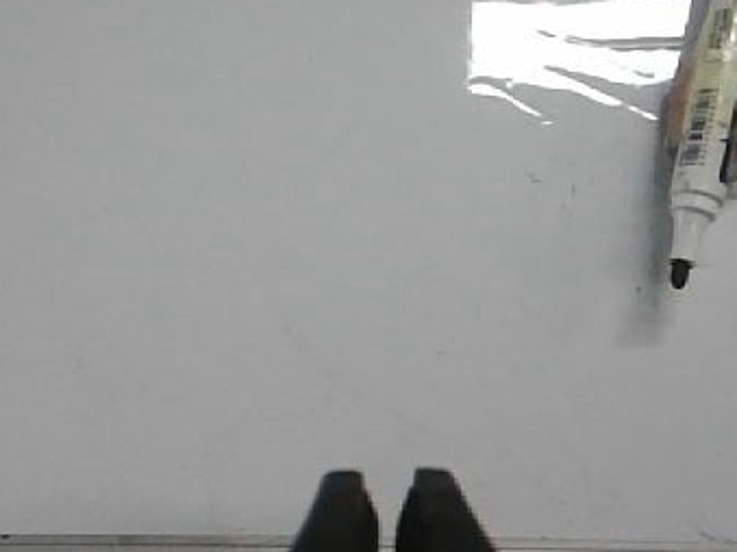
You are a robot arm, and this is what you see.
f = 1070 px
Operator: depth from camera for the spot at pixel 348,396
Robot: About 30.1 centimetres.
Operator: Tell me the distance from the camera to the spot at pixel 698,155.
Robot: Roughly 29.0 centimetres from the viewpoint.
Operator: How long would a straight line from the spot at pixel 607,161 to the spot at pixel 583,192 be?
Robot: roughly 1.2 centimetres
